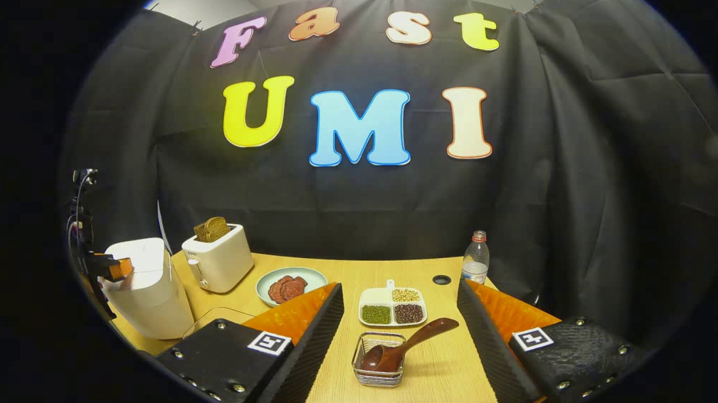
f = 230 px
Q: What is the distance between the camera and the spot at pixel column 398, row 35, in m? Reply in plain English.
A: From the viewpoint of this photo, the spot at pixel column 398, row 35 is 0.688 meters away.
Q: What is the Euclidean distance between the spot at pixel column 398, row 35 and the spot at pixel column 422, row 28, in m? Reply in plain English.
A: A string stretched from the spot at pixel column 398, row 35 to the spot at pixel column 422, row 28 would measure 0.121 meters.
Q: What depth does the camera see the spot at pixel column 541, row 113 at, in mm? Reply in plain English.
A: Relative to the camera, the spot at pixel column 541, row 113 sits at a depth of 593 millimeters.
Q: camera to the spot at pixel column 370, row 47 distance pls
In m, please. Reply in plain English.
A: The spot at pixel column 370, row 47 appears at a camera distance of 0.702 meters.
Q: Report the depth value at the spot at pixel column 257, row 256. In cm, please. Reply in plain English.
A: The distance between the lens and the spot at pixel column 257, row 256 is 81.5 centimeters.
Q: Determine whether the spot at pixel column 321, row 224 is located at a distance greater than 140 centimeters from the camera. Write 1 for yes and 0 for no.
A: 0
